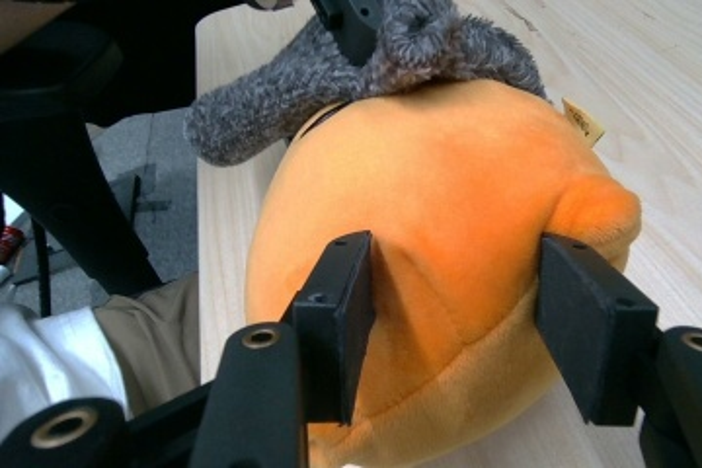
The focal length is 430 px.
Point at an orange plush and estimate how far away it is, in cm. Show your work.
Pixel: (451, 166)
Edge pixels: (373, 99), (512, 417)
Apparent size = sqrt((512 - 373)^2 + (417 - 99)^2) = 347 px
True size: about 10.2 cm
Distance from the camera = focal length * true size / apparent size = 430 * 10.2 / 347 = 12.6 cm
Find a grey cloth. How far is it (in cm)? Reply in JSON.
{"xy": [437, 43], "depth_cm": 12.5}
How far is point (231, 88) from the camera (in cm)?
17.8
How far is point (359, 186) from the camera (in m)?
0.122
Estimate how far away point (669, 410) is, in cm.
6.1
